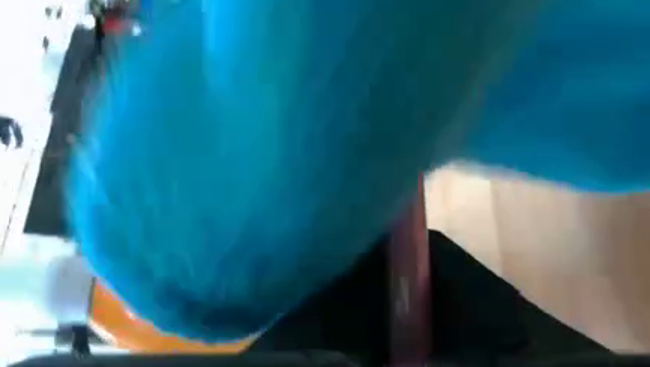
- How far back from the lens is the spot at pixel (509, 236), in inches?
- 10.4 in
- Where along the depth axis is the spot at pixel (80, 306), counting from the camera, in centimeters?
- 25.6 cm
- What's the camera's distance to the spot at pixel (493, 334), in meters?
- 0.062 m
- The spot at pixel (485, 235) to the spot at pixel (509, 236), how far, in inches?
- 0.8 in
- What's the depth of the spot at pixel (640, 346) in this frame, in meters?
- 0.183 m
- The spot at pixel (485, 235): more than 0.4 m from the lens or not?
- no
